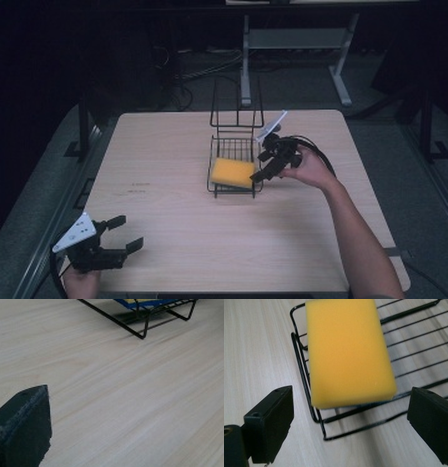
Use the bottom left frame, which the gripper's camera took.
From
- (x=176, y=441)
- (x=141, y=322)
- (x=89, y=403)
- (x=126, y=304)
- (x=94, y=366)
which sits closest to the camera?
(x=176, y=441)

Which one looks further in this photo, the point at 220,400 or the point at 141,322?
the point at 141,322

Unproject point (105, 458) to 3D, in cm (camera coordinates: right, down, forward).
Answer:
(-0.5, 5.9, 18.7)

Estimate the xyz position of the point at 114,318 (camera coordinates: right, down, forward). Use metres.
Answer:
(0.004, -0.094, 0.353)

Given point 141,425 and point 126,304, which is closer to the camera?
point 141,425

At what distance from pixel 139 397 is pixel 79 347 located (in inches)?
4.11

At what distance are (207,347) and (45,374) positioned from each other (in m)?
0.22

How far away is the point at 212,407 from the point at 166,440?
69mm

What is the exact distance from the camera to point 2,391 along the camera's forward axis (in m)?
0.23

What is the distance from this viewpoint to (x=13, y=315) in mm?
341

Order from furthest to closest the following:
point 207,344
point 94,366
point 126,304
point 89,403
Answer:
point 207,344, point 126,304, point 94,366, point 89,403

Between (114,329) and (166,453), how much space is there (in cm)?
19.7

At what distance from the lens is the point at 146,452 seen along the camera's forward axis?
195 mm

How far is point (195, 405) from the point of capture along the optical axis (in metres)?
0.24

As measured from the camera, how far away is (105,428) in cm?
20.9

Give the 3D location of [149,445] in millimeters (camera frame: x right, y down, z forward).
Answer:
(32, 52, 200)

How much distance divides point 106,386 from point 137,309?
0.398ft

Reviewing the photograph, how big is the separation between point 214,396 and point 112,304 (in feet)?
0.76

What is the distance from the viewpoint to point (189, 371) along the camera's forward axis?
0.28 meters

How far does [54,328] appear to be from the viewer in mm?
324

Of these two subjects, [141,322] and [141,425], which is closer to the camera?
[141,425]

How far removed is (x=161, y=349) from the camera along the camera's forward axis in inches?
12.25

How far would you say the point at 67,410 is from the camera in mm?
220
